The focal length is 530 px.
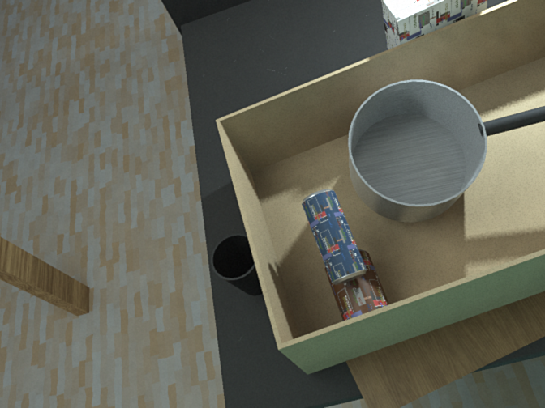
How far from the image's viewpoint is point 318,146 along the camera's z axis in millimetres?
1000

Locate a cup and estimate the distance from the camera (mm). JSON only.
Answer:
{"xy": [236, 264], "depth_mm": 889}

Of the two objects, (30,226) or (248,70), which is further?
(30,226)

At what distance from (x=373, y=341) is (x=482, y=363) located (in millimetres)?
158

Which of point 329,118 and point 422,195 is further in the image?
point 329,118

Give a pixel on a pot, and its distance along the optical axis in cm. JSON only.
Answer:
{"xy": [430, 146], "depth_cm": 88.4}

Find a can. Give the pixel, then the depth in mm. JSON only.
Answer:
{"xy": [333, 236], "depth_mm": 748}

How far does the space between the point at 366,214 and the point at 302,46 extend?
1.432ft

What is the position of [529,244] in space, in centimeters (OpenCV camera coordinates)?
(39.5, 6.2, 80.6)

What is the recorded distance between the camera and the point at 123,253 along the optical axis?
2.057m

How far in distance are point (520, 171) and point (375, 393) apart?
431mm

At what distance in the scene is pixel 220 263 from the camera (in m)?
0.845

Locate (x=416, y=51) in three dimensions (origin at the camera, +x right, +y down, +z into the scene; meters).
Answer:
(0.235, -0.249, 0.857)

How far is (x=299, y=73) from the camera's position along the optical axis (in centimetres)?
110.3

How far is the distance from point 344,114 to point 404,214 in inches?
9.19

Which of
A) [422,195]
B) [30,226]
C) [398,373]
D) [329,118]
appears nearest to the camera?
[398,373]

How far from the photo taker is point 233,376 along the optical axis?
84.3 cm

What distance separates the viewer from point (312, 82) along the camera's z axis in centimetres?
85.7

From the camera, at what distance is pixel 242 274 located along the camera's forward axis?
0.913 meters

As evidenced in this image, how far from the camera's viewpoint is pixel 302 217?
93.8 centimetres
